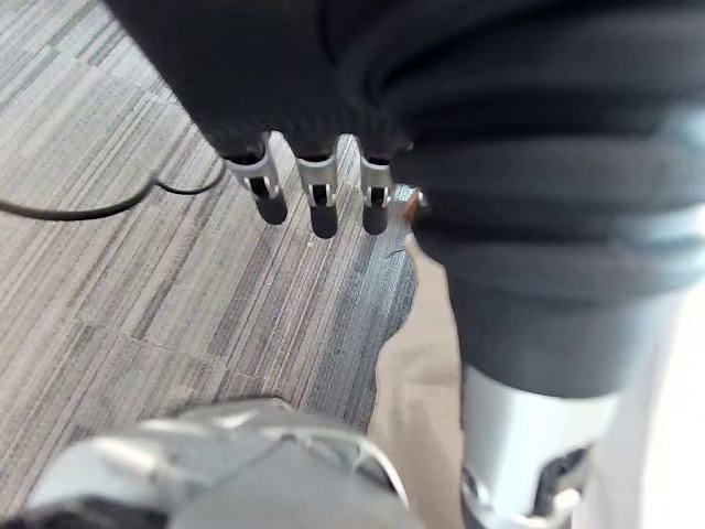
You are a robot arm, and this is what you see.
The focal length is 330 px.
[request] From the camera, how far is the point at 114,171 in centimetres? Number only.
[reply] 56.3
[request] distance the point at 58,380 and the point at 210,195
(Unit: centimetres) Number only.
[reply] 35.5
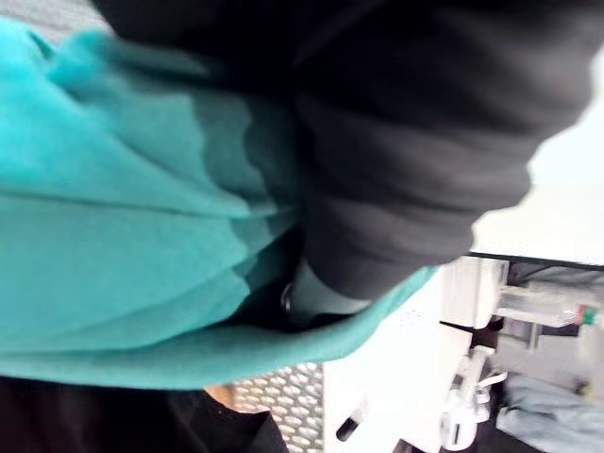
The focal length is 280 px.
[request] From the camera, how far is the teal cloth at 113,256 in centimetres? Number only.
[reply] 7.4
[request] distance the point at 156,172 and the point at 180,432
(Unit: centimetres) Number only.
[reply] 13.1
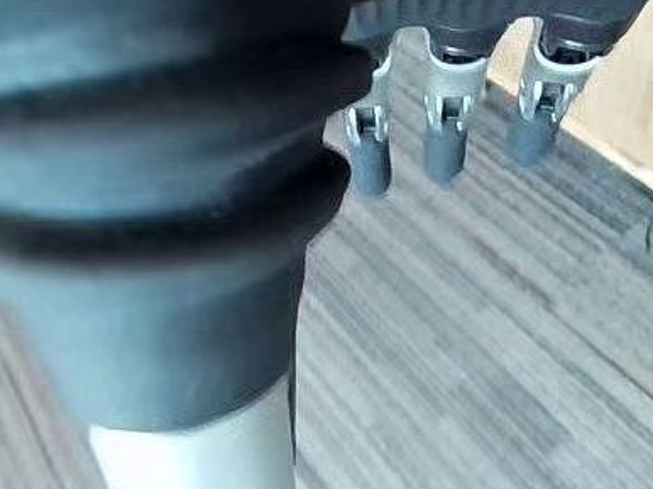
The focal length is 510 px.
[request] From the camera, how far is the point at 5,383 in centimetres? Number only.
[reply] 83.5
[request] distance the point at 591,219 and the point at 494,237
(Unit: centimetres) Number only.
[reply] 11.0
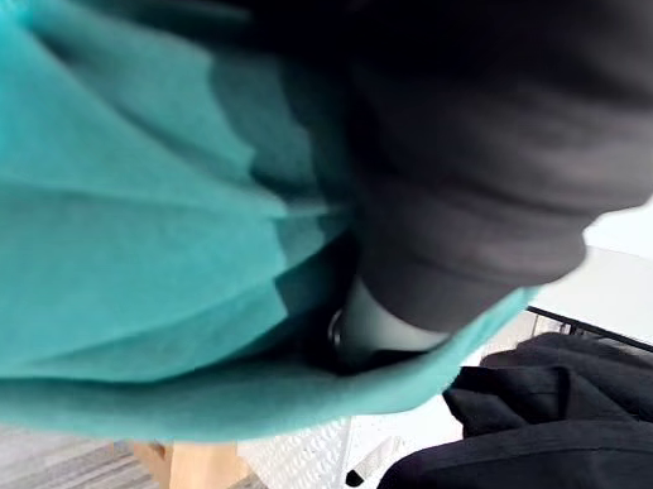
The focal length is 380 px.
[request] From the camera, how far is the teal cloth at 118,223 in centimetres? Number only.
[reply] 8.5
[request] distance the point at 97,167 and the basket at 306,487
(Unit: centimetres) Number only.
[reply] 33.5
